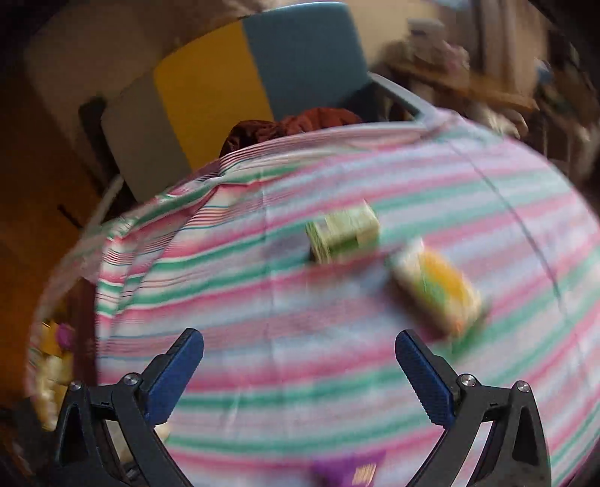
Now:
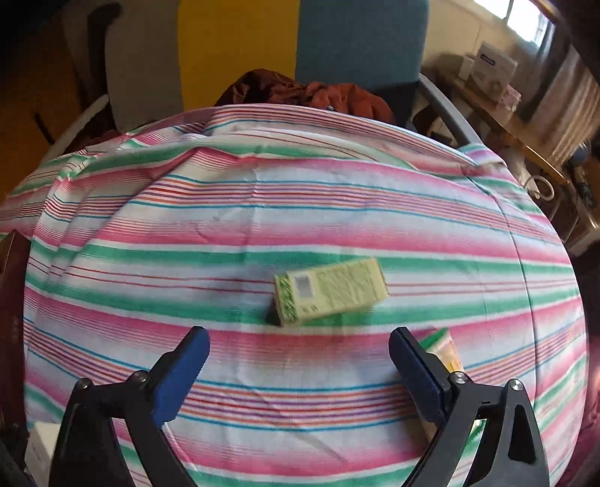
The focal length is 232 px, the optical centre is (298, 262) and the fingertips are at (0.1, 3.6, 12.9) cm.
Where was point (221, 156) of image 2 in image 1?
[235, 187]
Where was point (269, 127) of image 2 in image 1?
[261, 159]
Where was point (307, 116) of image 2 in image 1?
[285, 144]
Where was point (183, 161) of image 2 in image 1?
[211, 196]
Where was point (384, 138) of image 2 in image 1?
[344, 137]
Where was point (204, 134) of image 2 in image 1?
[220, 176]
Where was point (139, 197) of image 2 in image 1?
[186, 226]
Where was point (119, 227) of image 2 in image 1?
[176, 248]
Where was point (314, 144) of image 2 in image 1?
[294, 160]
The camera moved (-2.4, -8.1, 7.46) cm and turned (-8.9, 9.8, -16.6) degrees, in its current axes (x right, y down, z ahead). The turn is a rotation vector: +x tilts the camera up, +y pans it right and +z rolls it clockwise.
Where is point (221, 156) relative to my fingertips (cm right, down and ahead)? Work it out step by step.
Same point in image 1: (235, 187)
Lens distortion: significant, but it mostly cancels in the depth
Without the rotation = (235, 187) rotated by (8.9, -9.8, 16.6) degrees = (218, 116)
Shift in y = 116 - 156 = -40 px
Pixels from centre = 116 - 262 = -146 px
Depth = (focal length · move down - pixels from centre · move ahead) / shift = (232 · (-8.1) - (-146) · 7.46) / (-40) = (-1879.2 - (-1089.16)) / (-40) = -790.04 / (-40) = 19.8 cm
Right of the camera ≈ -7.5 cm
Down from the camera ≈ -10.3 cm
From the fingertips = (right, down, depth) - fingertips = (-7.5, -10.3, 19.8) - (0.1, 3.6, 12.9) = (-7.6, -13.9, 6.9) cm
Between the fingers? no
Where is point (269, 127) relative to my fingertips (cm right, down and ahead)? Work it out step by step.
Same point in image 1: (261, 159)
Lens distortion: too large to triangulate
Estimated depth ≈ 21.1 cm
Right of the camera ≈ -3.1 cm
Down from the camera ≈ -14.2 cm
From the fingertips = (right, down, depth) - fingertips = (-3.1, -14.2, 21.1) - (0.1, 3.6, 12.9) = (-3.2, -17.8, 8.2) cm
Between the fingers? no
